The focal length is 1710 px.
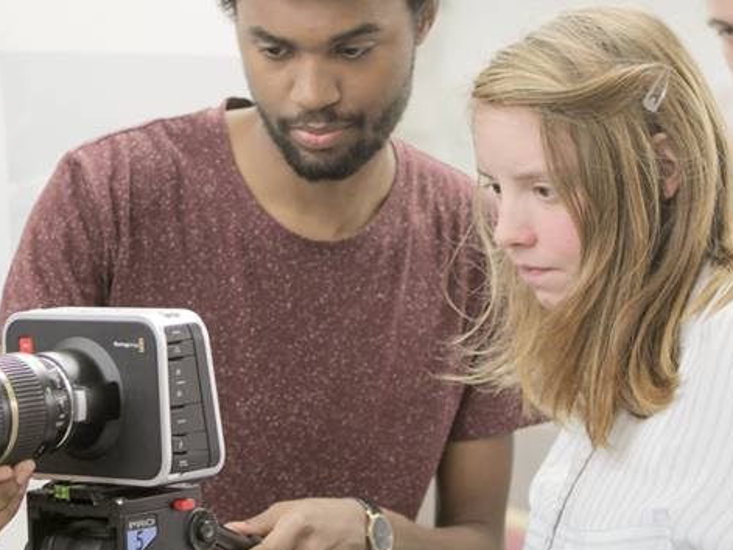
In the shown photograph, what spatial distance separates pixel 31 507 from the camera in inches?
44.8

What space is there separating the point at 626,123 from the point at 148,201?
47 cm

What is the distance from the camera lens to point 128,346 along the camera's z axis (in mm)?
1113

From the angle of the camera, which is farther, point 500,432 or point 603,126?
point 500,432

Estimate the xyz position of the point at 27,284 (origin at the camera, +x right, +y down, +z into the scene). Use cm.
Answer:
(-30, 1, 150)

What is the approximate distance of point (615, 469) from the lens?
1.31 metres

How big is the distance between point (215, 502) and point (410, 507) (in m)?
0.19

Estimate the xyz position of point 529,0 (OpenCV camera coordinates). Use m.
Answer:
(0.64, -1.07, 6.69)

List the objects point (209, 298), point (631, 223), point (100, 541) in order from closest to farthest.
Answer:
1. point (100, 541)
2. point (631, 223)
3. point (209, 298)

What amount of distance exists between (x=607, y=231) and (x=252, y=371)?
405 millimetres

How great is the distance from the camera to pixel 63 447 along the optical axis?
3.65ft

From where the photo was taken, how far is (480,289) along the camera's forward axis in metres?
1.64

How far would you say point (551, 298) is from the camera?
1.34 metres

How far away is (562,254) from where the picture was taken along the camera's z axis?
132cm

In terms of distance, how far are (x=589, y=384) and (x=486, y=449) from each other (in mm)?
344

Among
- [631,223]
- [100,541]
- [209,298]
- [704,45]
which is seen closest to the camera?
[100,541]

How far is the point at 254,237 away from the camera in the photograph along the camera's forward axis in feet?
5.13

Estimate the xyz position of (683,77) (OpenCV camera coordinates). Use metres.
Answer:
(0.25, -0.16, 1.35)

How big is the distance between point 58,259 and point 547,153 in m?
0.47

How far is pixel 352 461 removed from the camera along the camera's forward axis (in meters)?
1.58

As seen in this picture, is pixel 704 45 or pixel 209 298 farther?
pixel 704 45

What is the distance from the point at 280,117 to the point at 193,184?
0.12m
